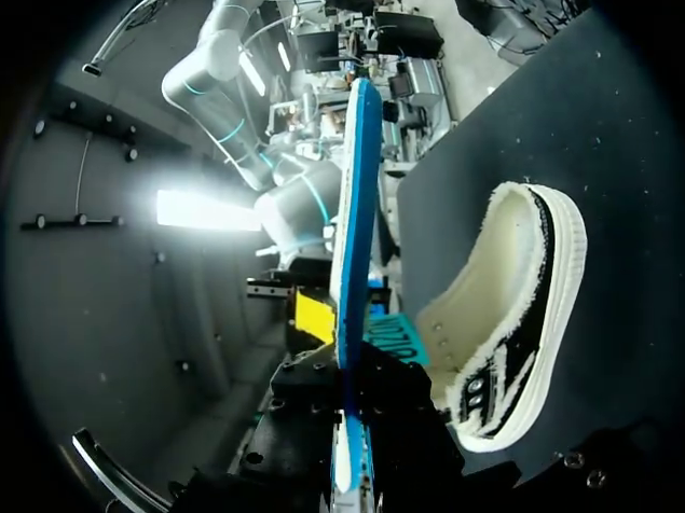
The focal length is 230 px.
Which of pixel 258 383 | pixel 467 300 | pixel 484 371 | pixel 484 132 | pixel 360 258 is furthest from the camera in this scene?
pixel 258 383

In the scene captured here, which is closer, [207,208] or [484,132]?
[484,132]

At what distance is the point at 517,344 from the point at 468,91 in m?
1.720

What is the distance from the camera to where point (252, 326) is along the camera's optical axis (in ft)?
14.385

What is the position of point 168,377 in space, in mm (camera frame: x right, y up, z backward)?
(-2200, -1492, -1929)

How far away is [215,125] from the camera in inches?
17.39

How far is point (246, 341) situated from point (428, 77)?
4.902 metres

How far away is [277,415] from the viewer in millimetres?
62

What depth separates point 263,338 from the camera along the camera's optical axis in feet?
15.061

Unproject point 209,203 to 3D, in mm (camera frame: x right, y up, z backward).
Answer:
(-1446, 587, -2138)

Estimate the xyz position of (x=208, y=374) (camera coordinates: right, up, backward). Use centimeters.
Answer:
(-208.8, -180.1, -273.8)

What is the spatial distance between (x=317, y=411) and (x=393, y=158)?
11.655 ft

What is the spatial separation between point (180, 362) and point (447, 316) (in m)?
3.330

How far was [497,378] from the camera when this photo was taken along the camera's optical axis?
102 mm

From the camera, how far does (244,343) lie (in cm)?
396.5

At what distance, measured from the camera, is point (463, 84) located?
3.628 ft

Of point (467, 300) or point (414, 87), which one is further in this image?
point (414, 87)

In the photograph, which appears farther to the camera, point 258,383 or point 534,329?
point 258,383

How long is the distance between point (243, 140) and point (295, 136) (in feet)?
2.957

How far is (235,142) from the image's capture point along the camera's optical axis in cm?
51.7

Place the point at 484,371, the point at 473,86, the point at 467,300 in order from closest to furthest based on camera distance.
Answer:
the point at 484,371
the point at 467,300
the point at 473,86

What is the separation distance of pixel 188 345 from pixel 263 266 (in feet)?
8.961

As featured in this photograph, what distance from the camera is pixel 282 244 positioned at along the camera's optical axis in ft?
1.239
